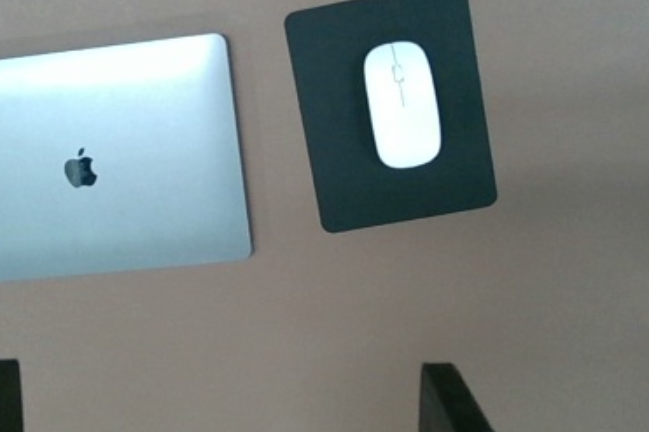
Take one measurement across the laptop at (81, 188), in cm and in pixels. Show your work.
Real size ≈ 21.0 cm
Opposite edges: (65, 53), (92, 271)
Size in the image = √((92 - 65)² + (271 - 53)²) = 220 px
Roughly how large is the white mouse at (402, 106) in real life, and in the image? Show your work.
Real size ≈ 11.1 cm
Opposite edges: (392, 42), (413, 166)
Size in the image = √((413 - 392)² + (166 - 42)²) = 126 px
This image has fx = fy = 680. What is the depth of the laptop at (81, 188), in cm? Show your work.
Distance = focal length · real size / size in the image = 680 · 21.0 / 220 = 64.9 cm
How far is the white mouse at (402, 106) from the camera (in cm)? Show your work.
Distance = focal length · real size / size in the image = 680 · 11.1 / 126 = 59.9 cm
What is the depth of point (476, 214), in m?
0.63
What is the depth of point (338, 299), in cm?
65.2
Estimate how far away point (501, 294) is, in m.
0.64
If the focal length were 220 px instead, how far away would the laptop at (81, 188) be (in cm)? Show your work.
Distance = focal length · real size / size in the image = 220 · 21.0 / 220 = 21.0 cm
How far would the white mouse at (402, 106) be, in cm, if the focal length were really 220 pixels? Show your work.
Distance = focal length · real size / size in the image = 220 · 11.1 / 126 = 19.4 cm
